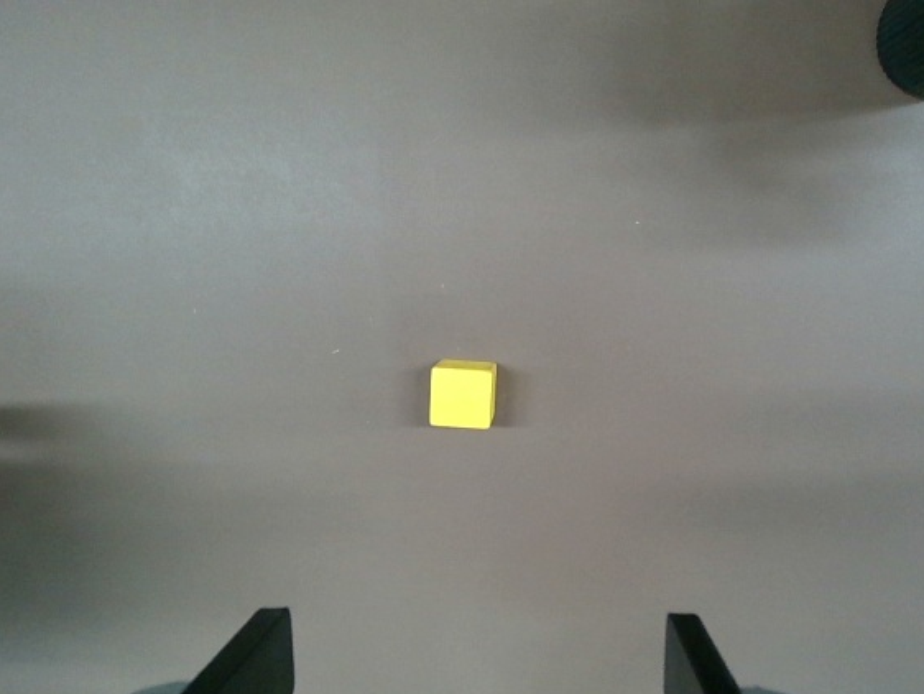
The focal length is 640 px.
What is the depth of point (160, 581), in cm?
61.8
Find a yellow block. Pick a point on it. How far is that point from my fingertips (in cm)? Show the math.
Where the fingertips would meet: at (485, 628), depth ≈ 16.4 cm
Yellow block: at (462, 397), depth ≈ 51.7 cm
Ahead = object depth - fingertip depth = 51.7 - 16.4 = 35.3 cm
Right of the fingertips ≈ -4.1 cm
Down from the fingertips ≈ -6.0 cm
Total distance = sqrt(ahead^2 + right^2 + down^2) = sqrt(35.3^2 + (-4.1)^2 + (-6.0)^2) = 36.0 cm
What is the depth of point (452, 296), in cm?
55.2
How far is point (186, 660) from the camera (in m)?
0.636
